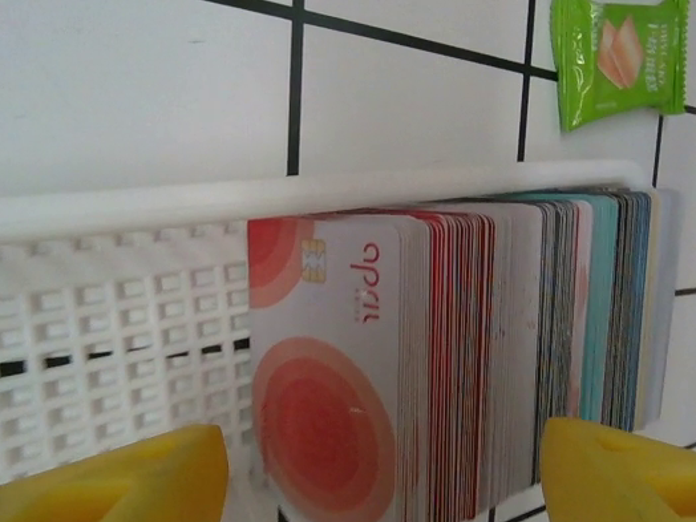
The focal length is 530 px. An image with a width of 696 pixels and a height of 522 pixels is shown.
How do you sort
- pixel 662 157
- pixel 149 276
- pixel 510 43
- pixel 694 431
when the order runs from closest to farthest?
pixel 149 276, pixel 510 43, pixel 662 157, pixel 694 431

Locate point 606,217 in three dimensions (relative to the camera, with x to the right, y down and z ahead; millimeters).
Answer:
(78, -13, 155)

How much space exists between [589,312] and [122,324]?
135 mm

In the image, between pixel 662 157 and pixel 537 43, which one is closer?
pixel 537 43

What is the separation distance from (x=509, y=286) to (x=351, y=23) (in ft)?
0.317

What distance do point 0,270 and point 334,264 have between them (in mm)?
80

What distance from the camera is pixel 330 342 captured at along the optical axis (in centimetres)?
13.5

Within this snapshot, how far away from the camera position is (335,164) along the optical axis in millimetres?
170

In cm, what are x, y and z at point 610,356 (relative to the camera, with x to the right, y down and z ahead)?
(8.5, 3.1, 16.5)

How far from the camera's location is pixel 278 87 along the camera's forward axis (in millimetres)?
157

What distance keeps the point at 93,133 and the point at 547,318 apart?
0.132 metres

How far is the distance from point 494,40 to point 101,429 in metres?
0.186

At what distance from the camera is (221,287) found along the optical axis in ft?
0.510

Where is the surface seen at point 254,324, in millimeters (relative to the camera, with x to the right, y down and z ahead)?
(-28, 19, 157)

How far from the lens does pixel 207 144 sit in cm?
14.9

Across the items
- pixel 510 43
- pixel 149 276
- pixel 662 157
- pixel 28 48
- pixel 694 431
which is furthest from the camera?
pixel 694 431

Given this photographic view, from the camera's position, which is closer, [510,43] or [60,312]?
[60,312]

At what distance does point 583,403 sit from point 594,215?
59 millimetres

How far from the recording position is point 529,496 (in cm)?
24.2

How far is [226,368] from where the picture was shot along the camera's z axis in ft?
0.520

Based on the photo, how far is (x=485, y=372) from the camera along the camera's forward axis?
0.137 meters

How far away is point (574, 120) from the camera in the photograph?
21.2cm

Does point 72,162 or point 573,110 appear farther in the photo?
point 573,110
